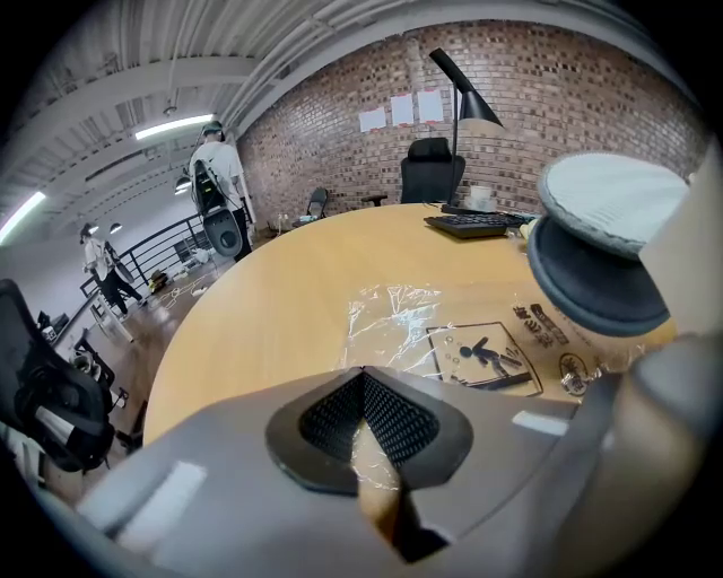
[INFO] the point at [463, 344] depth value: 0.12 meters
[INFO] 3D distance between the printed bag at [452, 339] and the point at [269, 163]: 3.87 meters
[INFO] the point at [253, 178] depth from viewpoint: 3.11 meters
